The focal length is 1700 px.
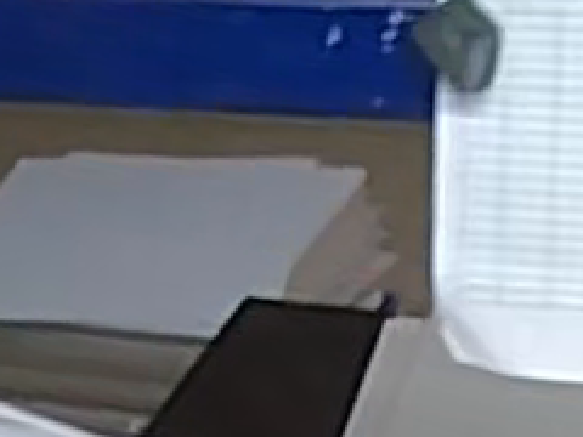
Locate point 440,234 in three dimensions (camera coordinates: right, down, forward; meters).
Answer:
(0.067, 0.007, 0.790)

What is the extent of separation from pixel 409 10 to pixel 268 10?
0.066 meters

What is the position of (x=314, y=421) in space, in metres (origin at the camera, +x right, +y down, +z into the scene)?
(0.025, 0.226, 1.908)

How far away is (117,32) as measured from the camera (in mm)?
812

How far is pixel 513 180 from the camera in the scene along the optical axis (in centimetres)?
76.9

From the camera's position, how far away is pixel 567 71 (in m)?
0.751

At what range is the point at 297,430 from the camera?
1.899 metres

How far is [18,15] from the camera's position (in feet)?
2.704

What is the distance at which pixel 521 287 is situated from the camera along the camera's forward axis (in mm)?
786

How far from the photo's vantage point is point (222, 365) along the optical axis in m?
2.029

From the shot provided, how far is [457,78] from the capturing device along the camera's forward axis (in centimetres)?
75.4

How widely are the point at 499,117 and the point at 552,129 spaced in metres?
0.023

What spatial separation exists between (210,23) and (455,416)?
1.336 m

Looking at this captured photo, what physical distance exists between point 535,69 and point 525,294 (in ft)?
0.344

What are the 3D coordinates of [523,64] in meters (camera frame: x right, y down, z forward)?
(0.099, -0.066, 0.753)

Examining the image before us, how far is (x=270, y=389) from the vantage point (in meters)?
1.963
